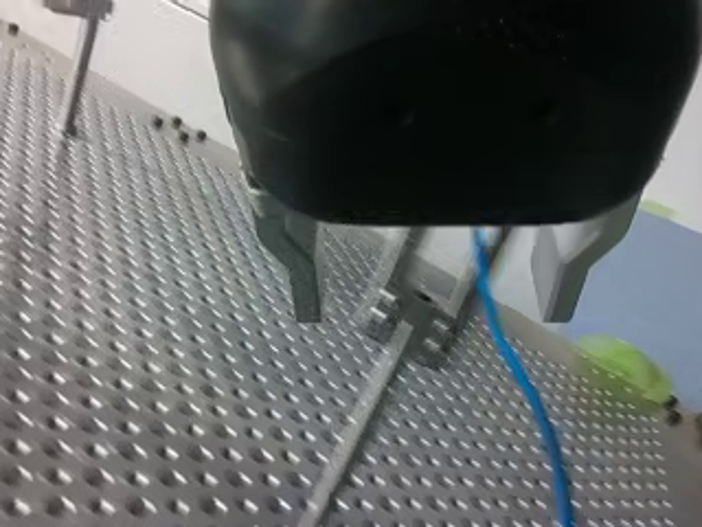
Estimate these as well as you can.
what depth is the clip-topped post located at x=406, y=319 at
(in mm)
213 mm.
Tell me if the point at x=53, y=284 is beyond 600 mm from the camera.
No.
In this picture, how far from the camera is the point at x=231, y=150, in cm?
67.4 cm.
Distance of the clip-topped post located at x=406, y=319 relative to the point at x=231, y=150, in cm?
49.9 cm.
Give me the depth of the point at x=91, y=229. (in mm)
423 mm.
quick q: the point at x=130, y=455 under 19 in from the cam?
Yes.
